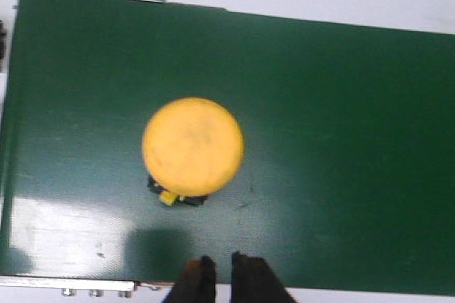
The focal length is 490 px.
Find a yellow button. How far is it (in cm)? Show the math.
Pixel: (193, 140)
Edge pixels: (142, 147), (243, 147)
Span in the image = 243 − 142 = 101 px
Physical span ≈ 3.9 cm
Distance = focal length × physical span / span in the image = 490 × 3.9 / 101 = 18.9 cm
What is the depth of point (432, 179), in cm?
27.9
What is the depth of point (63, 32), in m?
0.260
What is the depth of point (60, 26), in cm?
26.0
